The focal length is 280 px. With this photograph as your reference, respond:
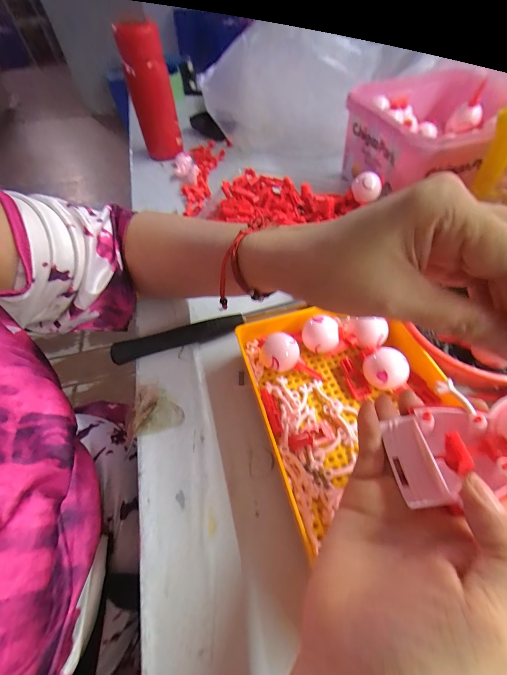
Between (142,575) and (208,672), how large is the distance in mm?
66

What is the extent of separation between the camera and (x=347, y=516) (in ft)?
0.51

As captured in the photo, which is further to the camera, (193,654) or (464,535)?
(193,654)

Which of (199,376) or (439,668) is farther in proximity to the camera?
(199,376)

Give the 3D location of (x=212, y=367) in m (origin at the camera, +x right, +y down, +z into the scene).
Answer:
(-0.041, 0.030, 0.285)

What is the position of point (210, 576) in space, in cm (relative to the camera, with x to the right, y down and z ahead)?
(-2.9, 16.1, 19.1)

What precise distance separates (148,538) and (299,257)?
8.65 inches

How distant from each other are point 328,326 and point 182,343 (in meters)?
0.15

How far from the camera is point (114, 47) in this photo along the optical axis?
17.77 inches

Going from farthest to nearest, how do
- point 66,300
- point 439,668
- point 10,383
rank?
point 66,300 > point 10,383 > point 439,668

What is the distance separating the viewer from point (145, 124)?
1.765 ft

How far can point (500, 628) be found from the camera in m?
0.09

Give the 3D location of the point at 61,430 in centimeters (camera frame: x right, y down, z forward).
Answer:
(-15.8, 7.7, 23.4)

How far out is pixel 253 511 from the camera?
8.33 inches

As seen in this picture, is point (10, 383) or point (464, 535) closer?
point (464, 535)

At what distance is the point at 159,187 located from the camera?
1.696 ft

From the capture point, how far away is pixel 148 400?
262 millimetres

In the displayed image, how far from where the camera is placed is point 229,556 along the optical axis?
197 mm

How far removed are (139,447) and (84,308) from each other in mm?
141

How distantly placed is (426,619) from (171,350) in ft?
0.85

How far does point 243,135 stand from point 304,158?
14.8 centimetres

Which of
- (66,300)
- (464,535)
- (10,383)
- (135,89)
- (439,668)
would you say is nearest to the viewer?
(439,668)

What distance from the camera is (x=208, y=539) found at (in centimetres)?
20.3
